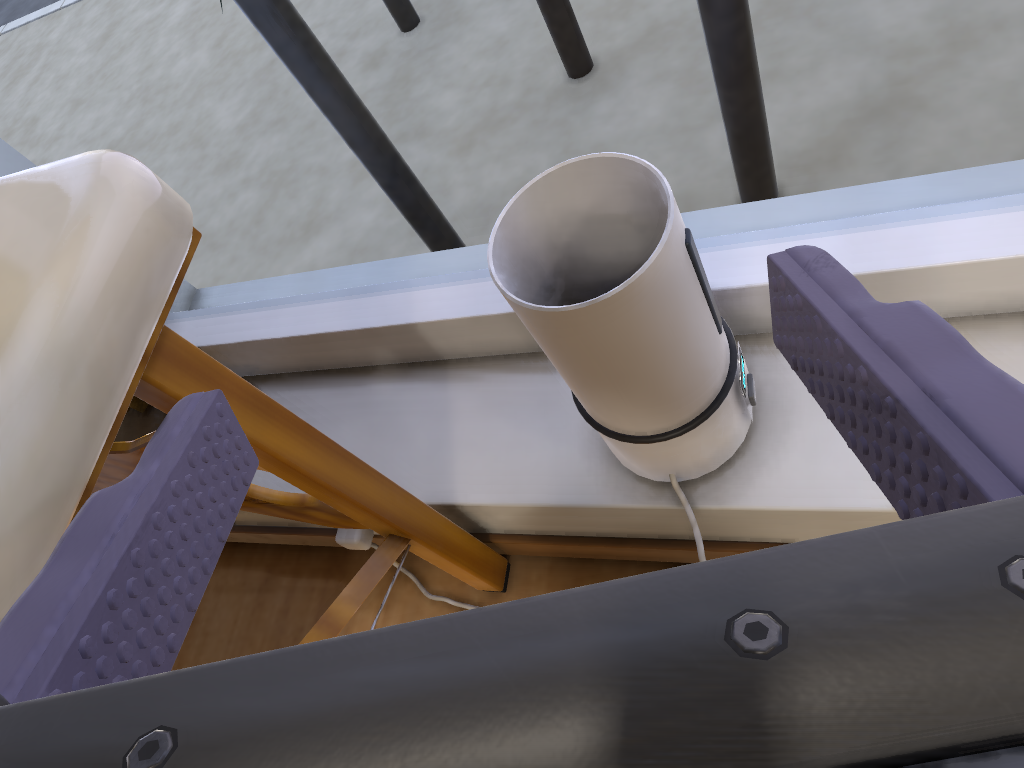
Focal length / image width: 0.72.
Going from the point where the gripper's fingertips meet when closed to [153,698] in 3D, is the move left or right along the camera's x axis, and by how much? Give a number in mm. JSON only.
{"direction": "left", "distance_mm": 29}

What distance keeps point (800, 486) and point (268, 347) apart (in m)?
0.657

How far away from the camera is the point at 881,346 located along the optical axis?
0.350 ft

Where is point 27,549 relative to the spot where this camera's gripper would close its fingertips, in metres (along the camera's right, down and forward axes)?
(-0.230, 0.084, 0.207)

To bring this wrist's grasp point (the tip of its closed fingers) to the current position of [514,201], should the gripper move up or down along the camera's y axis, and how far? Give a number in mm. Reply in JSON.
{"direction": "up", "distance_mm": 131}

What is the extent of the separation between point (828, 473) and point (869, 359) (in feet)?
1.996

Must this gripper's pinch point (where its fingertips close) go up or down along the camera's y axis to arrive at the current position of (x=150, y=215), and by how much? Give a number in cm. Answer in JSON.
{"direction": "up", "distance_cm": 9.4}

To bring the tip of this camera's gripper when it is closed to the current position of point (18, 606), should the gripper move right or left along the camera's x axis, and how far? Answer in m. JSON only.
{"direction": "left", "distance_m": 0.066}

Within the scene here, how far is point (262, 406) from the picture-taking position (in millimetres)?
554

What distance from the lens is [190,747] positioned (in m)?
0.062

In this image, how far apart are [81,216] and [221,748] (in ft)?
1.401

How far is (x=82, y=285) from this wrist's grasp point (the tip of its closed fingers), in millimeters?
334

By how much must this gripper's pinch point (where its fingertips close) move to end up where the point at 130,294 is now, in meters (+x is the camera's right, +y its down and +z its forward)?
(-0.211, -0.046, 0.266)

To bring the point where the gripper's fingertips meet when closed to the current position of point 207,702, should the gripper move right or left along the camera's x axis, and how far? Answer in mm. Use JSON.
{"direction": "left", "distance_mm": 23}

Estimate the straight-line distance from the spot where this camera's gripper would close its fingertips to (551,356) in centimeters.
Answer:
41.4

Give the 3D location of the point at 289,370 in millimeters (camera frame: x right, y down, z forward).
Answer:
(-302, -18, 1014)

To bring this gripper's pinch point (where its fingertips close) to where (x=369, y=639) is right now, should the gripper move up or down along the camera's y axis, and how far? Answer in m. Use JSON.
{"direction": "down", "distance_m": 0.027}

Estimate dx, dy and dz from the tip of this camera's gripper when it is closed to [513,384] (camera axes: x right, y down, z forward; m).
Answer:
(0.005, 0.004, 0.701)

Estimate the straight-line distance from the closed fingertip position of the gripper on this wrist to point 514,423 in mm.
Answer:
677

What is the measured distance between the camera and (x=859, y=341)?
0.361 ft
